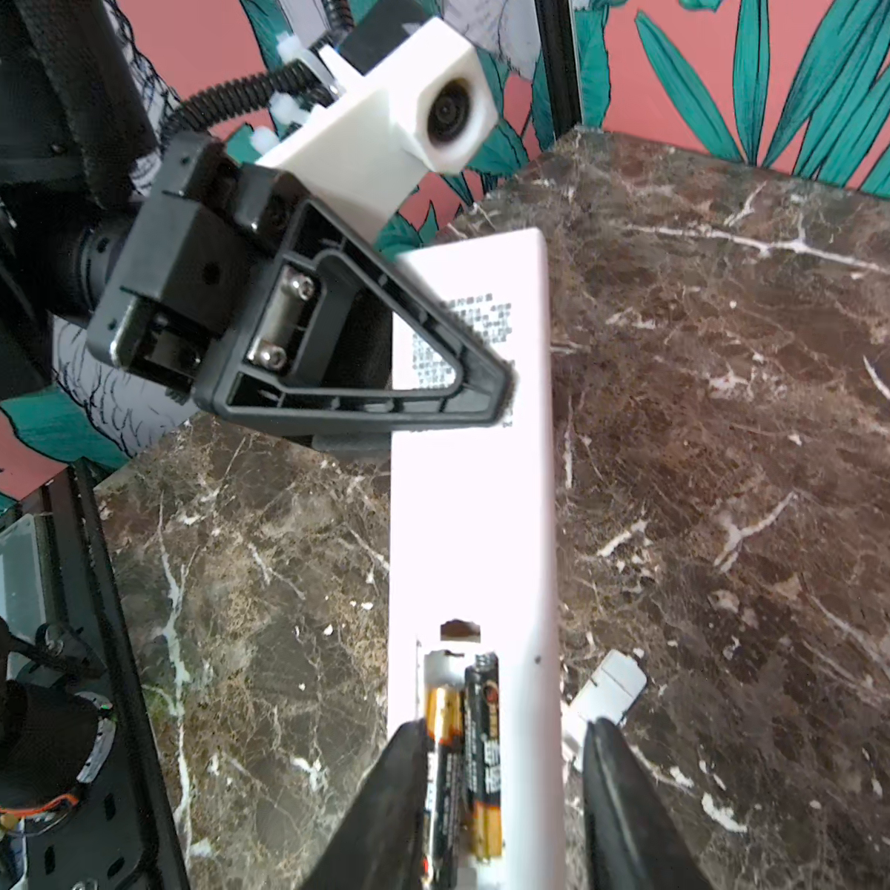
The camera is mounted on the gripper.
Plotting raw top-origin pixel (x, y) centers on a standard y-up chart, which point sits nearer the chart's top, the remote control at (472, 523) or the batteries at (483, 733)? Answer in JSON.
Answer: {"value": "the batteries"}
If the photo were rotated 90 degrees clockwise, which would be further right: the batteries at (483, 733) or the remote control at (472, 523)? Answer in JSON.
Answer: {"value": "the remote control"}
